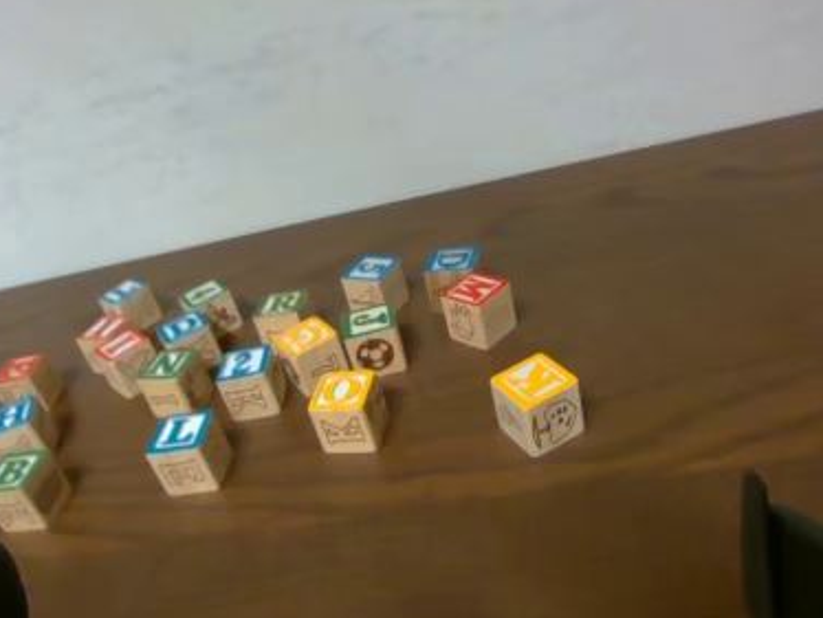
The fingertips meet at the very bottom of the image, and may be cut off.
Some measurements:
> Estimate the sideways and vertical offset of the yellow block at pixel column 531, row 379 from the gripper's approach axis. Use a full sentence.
The alignment correction needed for the yellow block at pixel column 531, row 379 in the gripper's frame is 77 mm right and 87 mm down.
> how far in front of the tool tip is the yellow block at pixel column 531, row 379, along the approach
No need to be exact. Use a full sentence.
The forward distance from the fingertips along the approach axis to the yellow block at pixel column 531, row 379 is 220 mm.
